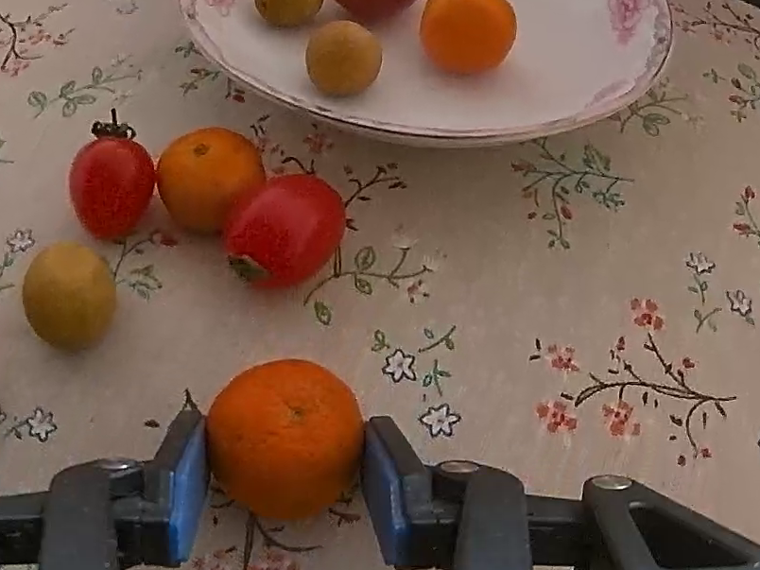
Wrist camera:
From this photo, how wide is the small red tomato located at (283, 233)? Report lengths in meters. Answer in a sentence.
The small red tomato located at (283, 233) is roughly 0.034 m across.
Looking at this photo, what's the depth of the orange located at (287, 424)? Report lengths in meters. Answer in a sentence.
From the viewpoint of this photo, the orange located at (287, 424) is 0.132 m away.
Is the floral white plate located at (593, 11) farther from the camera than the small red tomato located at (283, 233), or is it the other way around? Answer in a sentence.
Of the pair the floral white plate located at (593, 11) and the small red tomato located at (283, 233), the one farther out is the floral white plate.
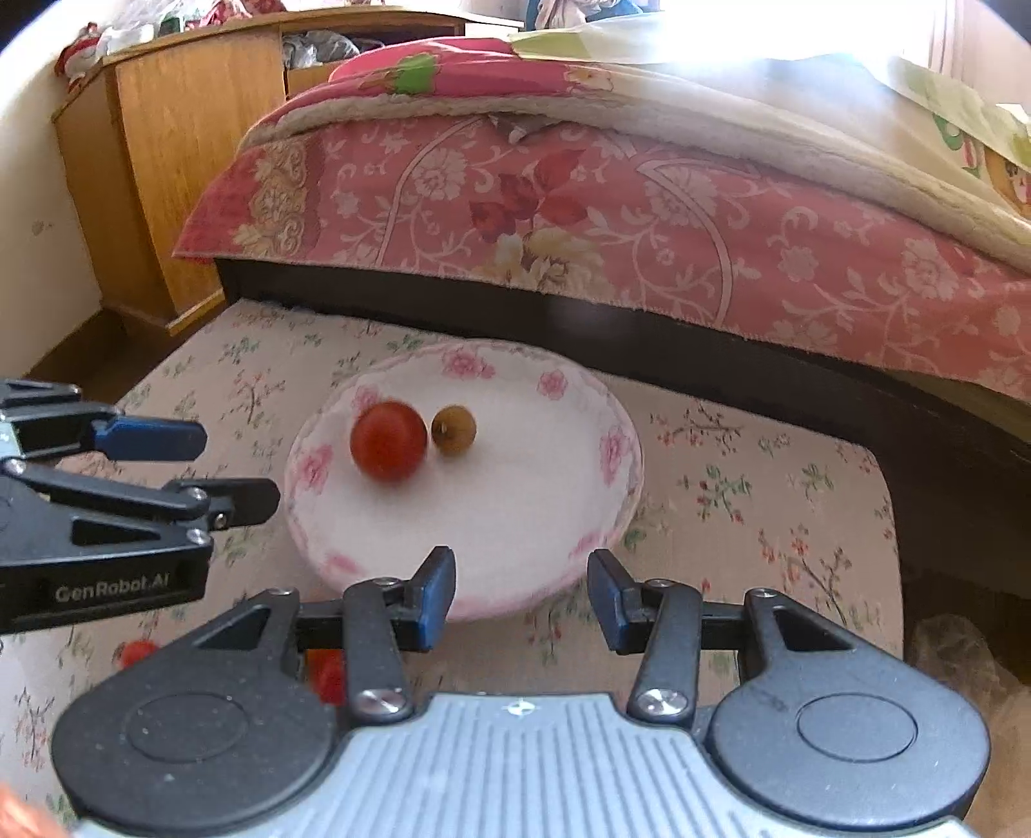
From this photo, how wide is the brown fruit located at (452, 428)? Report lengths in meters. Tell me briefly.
The brown fruit located at (452, 428) is roughly 0.025 m across.
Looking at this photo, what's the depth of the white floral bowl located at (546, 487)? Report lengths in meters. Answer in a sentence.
From the viewpoint of this photo, the white floral bowl located at (546, 487) is 0.247 m away.
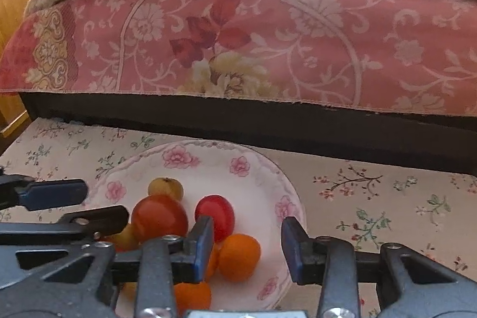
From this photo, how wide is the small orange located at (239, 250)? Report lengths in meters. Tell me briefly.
The small orange located at (239, 250) is roughly 0.025 m across.
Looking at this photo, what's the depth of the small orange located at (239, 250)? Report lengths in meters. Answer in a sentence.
From the viewpoint of this photo, the small orange located at (239, 250) is 0.188 m away.
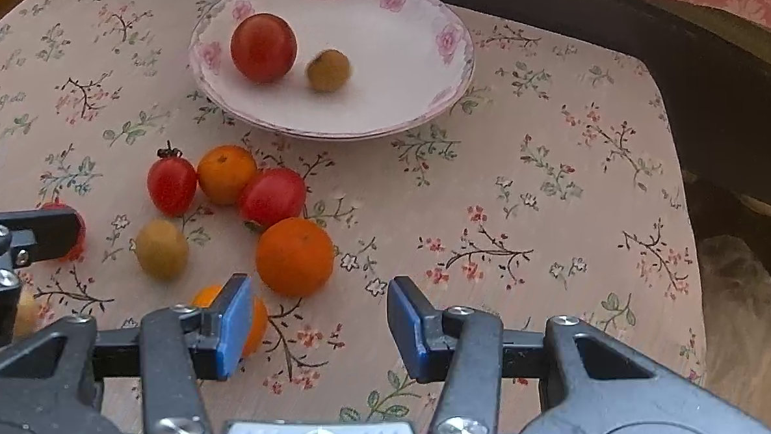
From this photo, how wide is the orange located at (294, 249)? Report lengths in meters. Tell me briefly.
The orange located at (294, 249) is roughly 0.035 m across.
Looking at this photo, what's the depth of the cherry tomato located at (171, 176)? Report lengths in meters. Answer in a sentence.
From the viewpoint of this photo, the cherry tomato located at (171, 176) is 0.236 m away.
